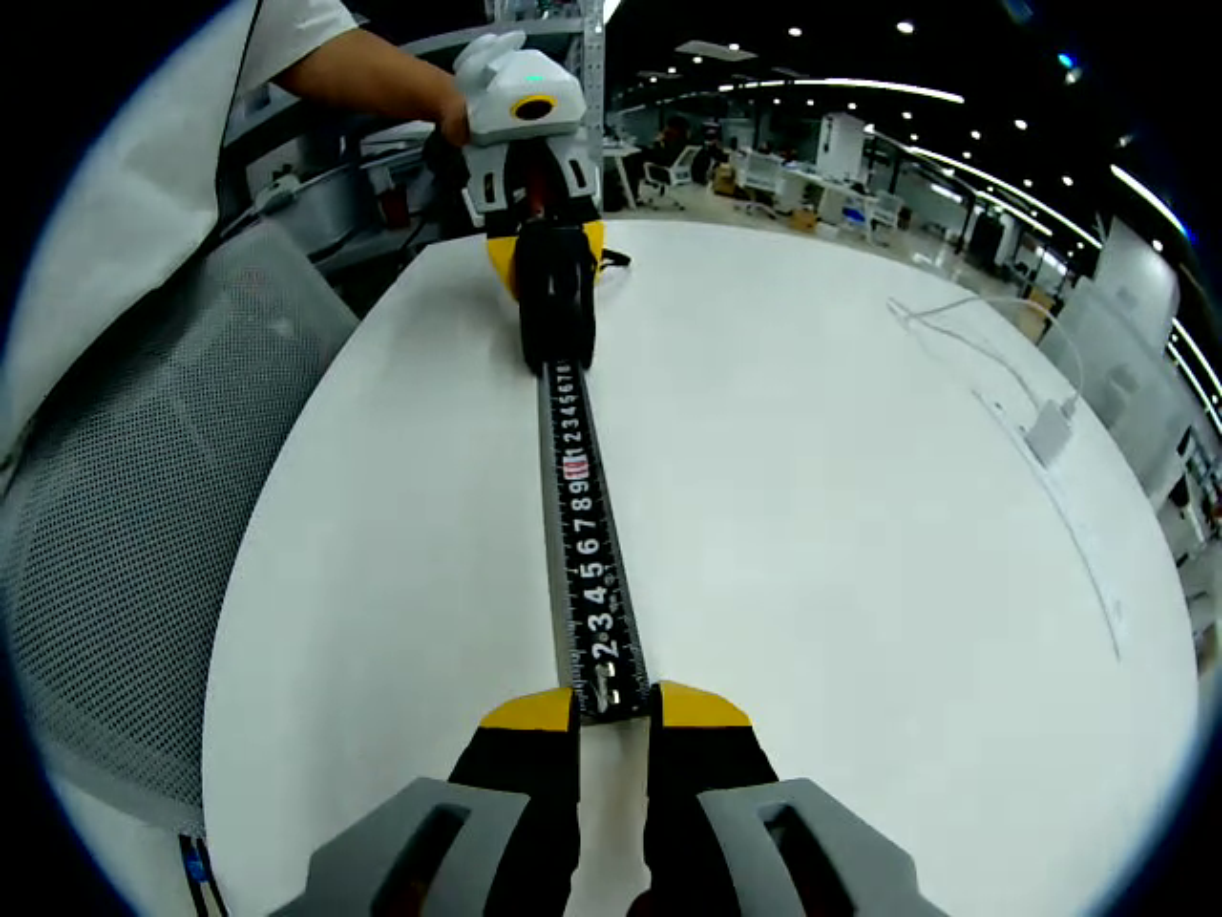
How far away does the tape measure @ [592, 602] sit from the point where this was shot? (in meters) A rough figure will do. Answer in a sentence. Measured from the camera, the tape measure @ [592, 602] is 0.14 meters away.
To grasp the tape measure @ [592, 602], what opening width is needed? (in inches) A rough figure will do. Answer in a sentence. Side to side, the width of the tape measure @ [592, 602] is about 1 inch.
